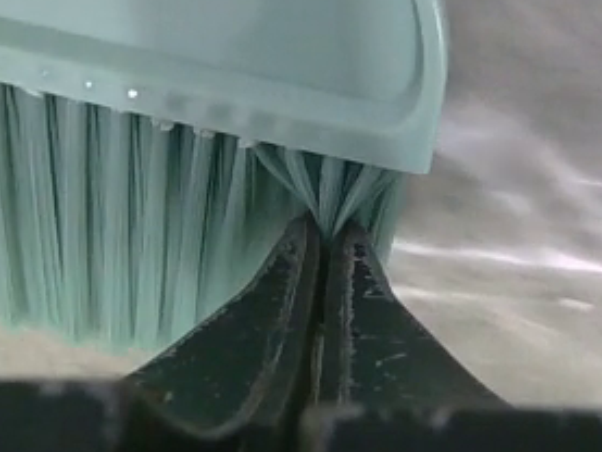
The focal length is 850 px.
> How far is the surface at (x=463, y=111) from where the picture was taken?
13.8 cm
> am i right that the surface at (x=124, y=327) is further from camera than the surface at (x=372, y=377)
yes
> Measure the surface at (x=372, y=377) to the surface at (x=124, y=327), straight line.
9.7 cm
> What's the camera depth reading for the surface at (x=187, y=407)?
7.9 cm
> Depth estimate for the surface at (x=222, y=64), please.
13.5 cm
